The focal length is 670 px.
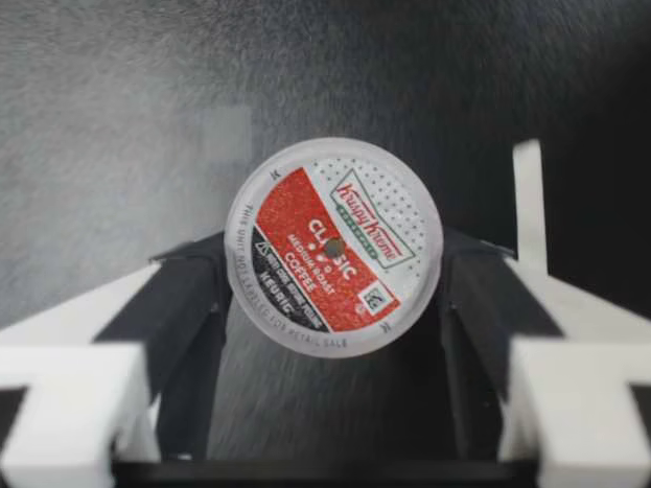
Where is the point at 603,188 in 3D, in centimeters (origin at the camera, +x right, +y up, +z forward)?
(9.5, 1.9, 22.7)

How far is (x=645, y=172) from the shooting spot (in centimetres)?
22.6

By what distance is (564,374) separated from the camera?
6.5 cm

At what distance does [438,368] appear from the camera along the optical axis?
0.758 feet

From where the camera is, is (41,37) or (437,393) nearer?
(437,393)

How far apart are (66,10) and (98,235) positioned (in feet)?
0.295

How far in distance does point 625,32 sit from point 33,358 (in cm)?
22.6

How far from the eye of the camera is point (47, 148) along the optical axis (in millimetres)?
259

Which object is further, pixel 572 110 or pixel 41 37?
pixel 41 37

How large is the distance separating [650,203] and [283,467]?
0.201m

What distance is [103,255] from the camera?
253mm

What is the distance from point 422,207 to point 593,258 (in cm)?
13.3

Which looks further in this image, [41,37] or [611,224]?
[41,37]

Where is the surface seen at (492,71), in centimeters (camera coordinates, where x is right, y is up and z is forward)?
(5.9, 6.1, 23.6)

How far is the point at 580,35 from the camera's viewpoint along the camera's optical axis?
232 mm

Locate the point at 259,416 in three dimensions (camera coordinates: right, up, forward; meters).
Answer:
(-0.024, -0.062, 0.239)

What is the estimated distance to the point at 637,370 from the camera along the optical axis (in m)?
0.065

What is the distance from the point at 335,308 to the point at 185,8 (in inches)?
7.04

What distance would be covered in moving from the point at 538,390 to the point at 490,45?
197 mm

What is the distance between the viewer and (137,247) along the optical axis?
9.88 inches

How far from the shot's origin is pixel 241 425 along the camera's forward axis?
0.787ft
